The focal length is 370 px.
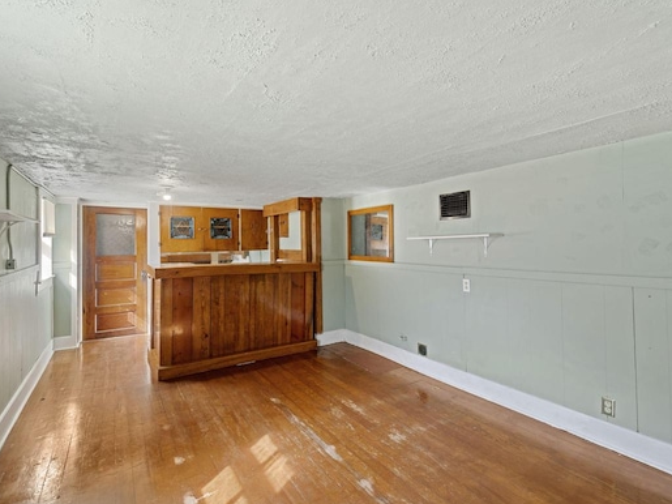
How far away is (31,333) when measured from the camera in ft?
12.4

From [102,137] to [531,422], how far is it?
3.61 metres

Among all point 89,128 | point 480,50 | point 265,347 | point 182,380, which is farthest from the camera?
point 265,347

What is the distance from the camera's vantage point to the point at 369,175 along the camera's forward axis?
11.3 ft

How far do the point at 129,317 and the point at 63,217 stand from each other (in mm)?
1724

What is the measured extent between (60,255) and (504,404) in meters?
5.51

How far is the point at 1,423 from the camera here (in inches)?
106

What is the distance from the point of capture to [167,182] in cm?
385

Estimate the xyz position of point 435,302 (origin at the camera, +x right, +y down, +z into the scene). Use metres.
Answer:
(1.04, 0.52, 3.81)

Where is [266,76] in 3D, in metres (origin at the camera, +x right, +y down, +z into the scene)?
(-0.27, -0.68, 1.42)

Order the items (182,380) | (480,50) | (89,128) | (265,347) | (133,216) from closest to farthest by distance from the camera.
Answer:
(480,50) → (89,128) → (182,380) → (265,347) → (133,216)

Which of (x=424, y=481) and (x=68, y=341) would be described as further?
(x=68, y=341)

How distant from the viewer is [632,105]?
5.59ft

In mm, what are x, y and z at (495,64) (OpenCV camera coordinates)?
(591, -694, 1328)

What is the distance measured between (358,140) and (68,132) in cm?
170

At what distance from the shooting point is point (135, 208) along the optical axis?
18.4ft

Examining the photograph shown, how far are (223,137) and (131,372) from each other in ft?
10.4

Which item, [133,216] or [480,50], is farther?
[133,216]

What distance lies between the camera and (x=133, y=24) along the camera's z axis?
1.08m

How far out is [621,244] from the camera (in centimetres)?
237

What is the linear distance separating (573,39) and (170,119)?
5.89ft

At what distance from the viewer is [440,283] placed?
3744 millimetres

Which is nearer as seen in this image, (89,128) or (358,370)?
(89,128)
